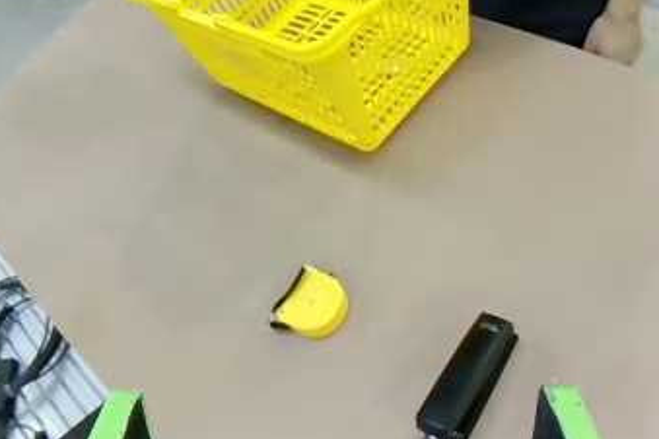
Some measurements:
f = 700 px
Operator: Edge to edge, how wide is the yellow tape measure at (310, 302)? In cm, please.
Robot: Around 6.3 centimeters.
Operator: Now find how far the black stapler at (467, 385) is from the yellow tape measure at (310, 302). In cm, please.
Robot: Around 17.2 centimeters.
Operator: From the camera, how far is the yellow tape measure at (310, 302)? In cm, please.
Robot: Around 62.4 centimeters.
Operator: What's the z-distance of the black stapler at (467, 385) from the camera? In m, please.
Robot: Around 0.513 meters.
